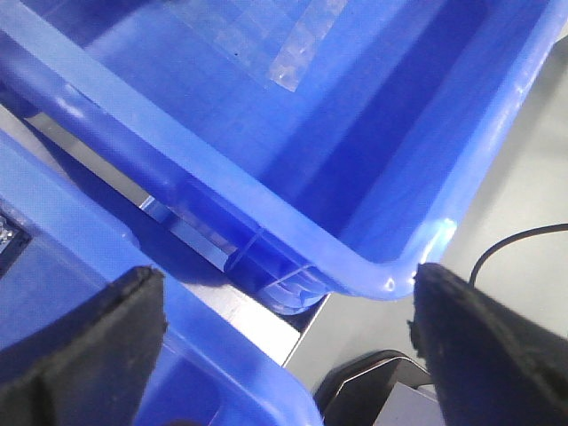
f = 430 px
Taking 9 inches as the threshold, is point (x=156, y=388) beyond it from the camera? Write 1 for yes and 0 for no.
1
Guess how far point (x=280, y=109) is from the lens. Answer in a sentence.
The picture puts point (x=280, y=109) at a depth of 15.8 inches.
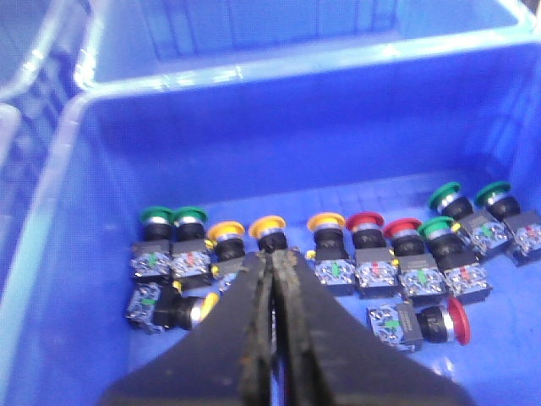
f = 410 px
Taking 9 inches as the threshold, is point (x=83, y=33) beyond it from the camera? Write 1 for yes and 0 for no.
1
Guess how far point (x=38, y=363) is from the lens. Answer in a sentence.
The picture puts point (x=38, y=363) at a depth of 9.1 inches.
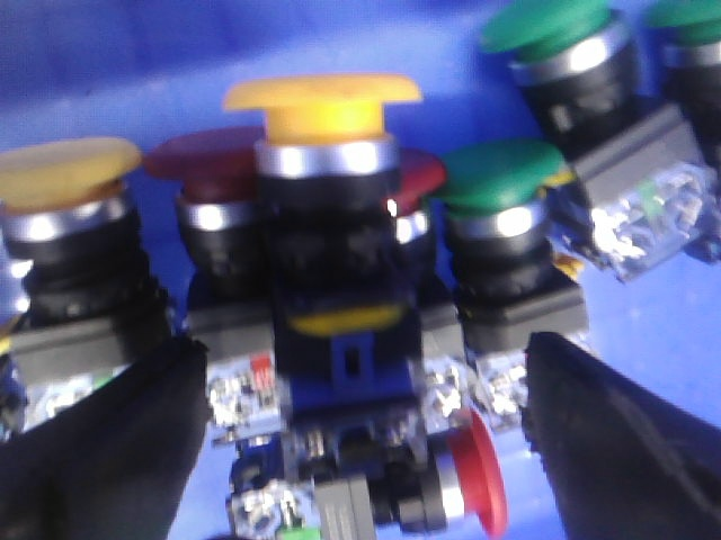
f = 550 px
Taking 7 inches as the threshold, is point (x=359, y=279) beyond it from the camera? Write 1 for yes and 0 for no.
0
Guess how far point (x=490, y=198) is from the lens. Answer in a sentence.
The picture puts point (x=490, y=198) at a depth of 5.5 inches.
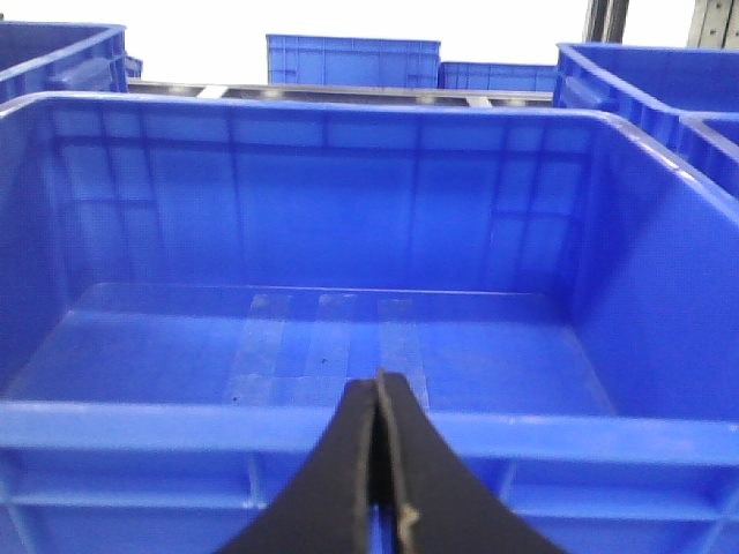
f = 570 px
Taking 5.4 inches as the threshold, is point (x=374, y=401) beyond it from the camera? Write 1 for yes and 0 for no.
0
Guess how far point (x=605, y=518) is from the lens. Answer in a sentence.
The picture puts point (x=605, y=518) at a depth of 6.4 inches.
